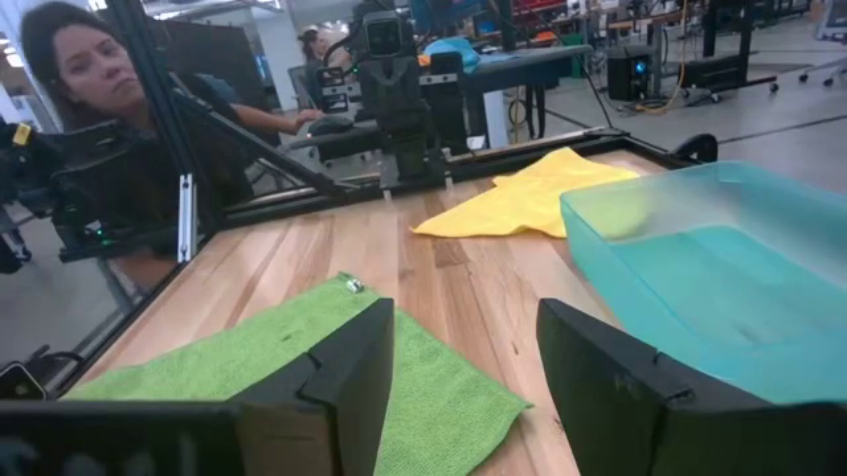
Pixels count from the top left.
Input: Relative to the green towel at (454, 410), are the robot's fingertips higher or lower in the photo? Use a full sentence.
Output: In the photo, the robot's fingertips appear higher than the green towel at (454, 410).
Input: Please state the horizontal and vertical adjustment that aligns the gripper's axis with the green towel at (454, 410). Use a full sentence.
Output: The alignment correction needed for the green towel at (454, 410) in gripper coordinates is 0.4 in right and 6.2 in down.
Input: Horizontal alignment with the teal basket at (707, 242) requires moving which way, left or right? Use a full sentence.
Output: In the photo, the teal basket at (707, 242) is found to the right of the gripper.
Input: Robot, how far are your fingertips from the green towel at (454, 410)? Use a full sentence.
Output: The straight-line distance between the gripper tips and the green towel at (454, 410) is 8.3 in.
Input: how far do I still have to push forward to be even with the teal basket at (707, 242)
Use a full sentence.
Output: The forward distance from the fingertips along the gripper's pointing direction to the teal basket at (707, 242) is 11.9 in.
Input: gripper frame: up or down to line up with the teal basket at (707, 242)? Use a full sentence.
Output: In the tool frame, the vertical direction toward the teal basket at (707, 242) is down.
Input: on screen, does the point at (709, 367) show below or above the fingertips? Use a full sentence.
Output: The point at (709, 367) appears below the fingertips in the photo.
